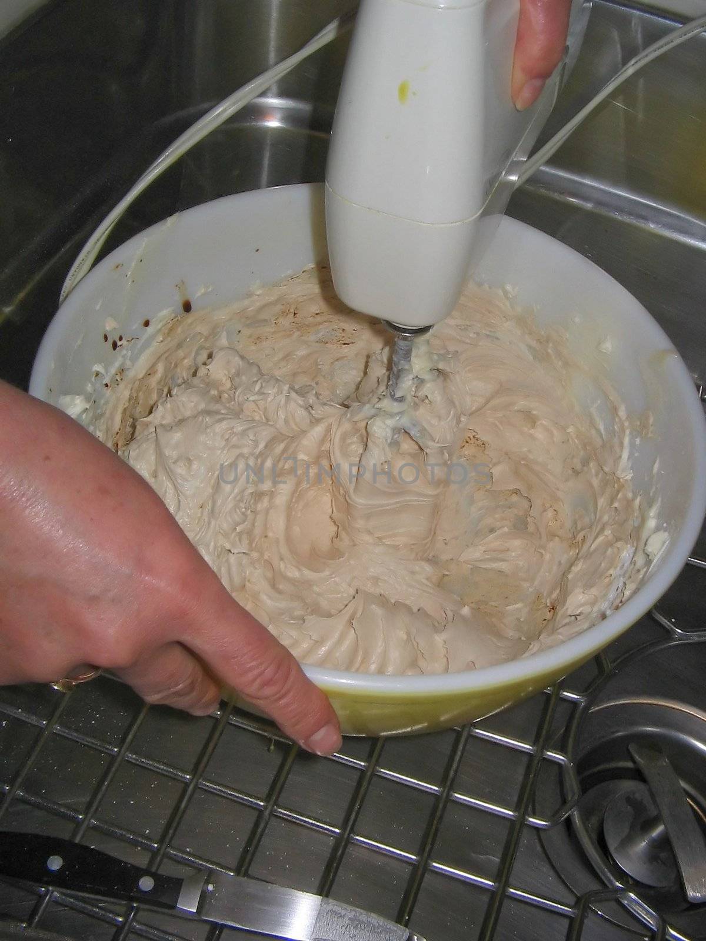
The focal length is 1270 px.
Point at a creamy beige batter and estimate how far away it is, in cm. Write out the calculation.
Location: (383, 491)
Edges: (112, 390), (643, 563)
Size in the image = sqrt((643 - 112)^2 + (563 - 390)^2) = 558 px
True size ≈ 21.5 cm
Distance = focal length * true size / size in the image = 1270 * 21.5 / 558 = 48.9 cm
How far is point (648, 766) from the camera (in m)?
0.470
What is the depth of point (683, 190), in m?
0.568
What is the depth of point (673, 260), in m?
0.575
